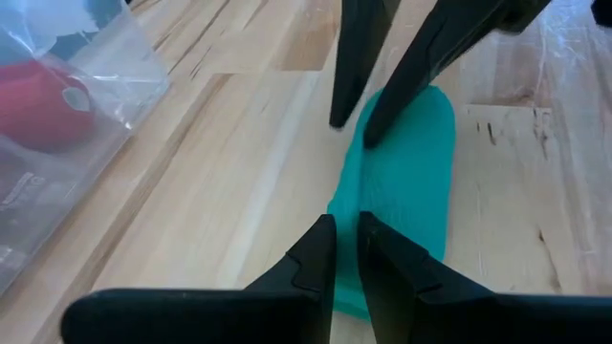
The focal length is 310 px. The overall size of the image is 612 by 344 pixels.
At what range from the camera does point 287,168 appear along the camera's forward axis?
15.8 cm

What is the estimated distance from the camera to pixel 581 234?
115mm

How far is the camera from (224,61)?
21.8 centimetres

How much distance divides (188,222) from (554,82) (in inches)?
7.69

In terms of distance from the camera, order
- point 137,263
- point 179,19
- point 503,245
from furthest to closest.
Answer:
point 179,19 > point 137,263 > point 503,245

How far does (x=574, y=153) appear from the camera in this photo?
0.13m

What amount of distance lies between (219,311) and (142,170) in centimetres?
16.8

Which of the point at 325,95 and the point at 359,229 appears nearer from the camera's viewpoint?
the point at 359,229

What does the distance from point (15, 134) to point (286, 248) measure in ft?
0.55

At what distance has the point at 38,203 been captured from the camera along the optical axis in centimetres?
18.0

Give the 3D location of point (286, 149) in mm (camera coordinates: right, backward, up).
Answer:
(-12, -164, 14)

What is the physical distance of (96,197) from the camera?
0.567 ft

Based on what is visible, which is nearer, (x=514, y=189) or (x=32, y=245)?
(x=514, y=189)

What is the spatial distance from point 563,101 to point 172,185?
0.20 meters

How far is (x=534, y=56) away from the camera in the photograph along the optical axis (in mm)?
165

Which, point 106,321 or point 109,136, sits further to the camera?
point 109,136

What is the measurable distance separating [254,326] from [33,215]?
0.21 metres

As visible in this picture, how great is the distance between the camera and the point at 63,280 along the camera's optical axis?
0.15 metres

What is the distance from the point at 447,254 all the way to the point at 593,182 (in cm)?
6.7

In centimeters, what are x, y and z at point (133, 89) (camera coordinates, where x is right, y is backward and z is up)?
(-12.6, -22.0, 6.2)

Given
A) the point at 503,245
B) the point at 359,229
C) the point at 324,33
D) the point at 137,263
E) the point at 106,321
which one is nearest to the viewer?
the point at 106,321

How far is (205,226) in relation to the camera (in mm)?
149

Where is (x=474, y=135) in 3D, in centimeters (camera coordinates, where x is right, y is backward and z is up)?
(7.9, -14.7, 1.9)
